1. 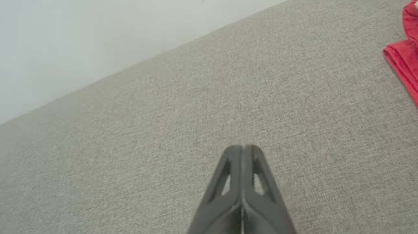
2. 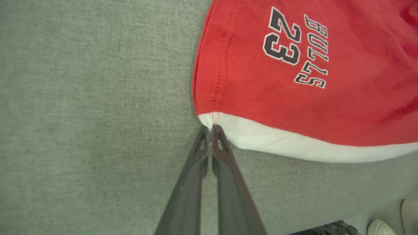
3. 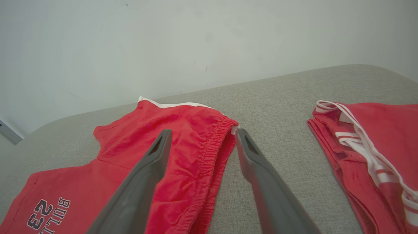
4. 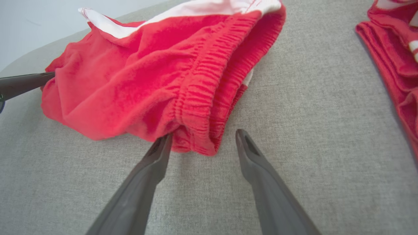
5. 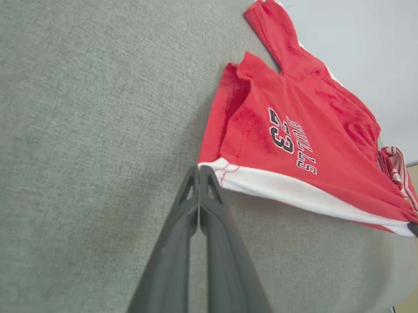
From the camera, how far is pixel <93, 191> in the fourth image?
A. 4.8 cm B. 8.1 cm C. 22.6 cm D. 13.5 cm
D. 13.5 cm

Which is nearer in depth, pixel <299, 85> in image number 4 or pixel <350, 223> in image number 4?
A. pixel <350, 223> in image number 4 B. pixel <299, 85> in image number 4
A. pixel <350, 223> in image number 4

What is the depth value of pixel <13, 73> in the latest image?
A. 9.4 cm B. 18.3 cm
A. 9.4 cm

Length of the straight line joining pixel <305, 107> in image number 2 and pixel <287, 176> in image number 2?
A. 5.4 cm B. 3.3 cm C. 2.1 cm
A. 5.4 cm

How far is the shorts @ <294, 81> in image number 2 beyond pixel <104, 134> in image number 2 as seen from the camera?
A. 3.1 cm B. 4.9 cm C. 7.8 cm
A. 3.1 cm

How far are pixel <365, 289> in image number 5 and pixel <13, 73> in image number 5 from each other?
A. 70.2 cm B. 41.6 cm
B. 41.6 cm

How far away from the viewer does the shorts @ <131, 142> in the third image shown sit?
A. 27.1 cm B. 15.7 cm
A. 27.1 cm

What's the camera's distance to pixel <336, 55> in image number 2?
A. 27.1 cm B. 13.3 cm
B. 13.3 cm

